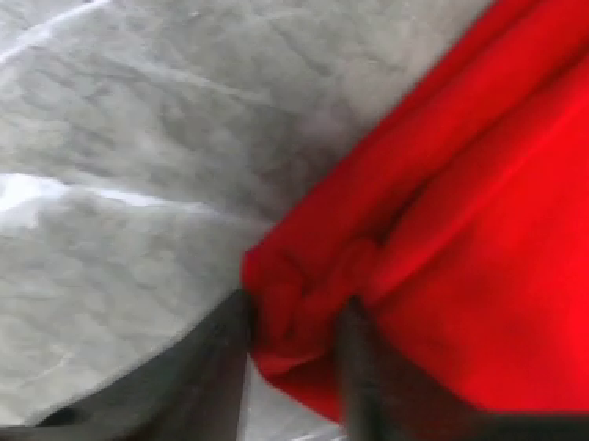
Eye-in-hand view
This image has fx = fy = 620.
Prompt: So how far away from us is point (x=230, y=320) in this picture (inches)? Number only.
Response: 4.9

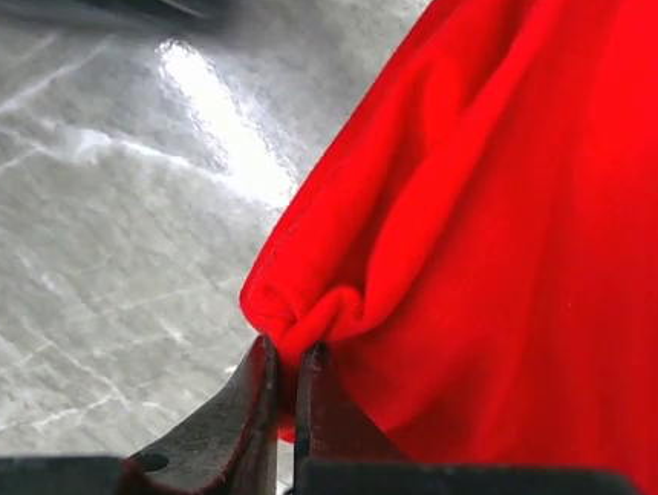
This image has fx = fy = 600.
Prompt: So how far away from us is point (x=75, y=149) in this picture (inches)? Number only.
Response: 8.9

